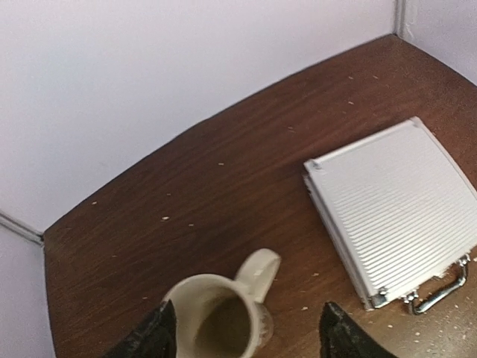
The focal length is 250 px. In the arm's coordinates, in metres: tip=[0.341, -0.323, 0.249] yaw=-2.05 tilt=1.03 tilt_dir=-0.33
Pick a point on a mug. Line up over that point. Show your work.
Mug: pixel (223, 321)
Going straight down, the gripper lands at: (292, 327)
Gap right in the image ≈ -0.089 m
Gap up in the image ≈ 0.010 m
Image right, in the arm's axes = (cos(yaw), sin(yaw)) = (cos(-2.05), sin(-2.05)) = (-0.461, -0.887)
Image up, in the arm's axes = (-sin(yaw), cos(yaw)) = (0.887, -0.461)
Move = gap right · image right + gap up · image up = -0.089 · (-0.461, -0.887) + 0.010 · (0.887, -0.461) = (0.050, 0.074) m
Goal = tip + move = (0.341, -0.323) + (0.050, 0.074) = (0.391, -0.249) m
Length of the move = √(0.050² + 0.074²) = 0.089 m
Lined up already (within 0.02 m)? 0.089 ≥ 0.02, so no
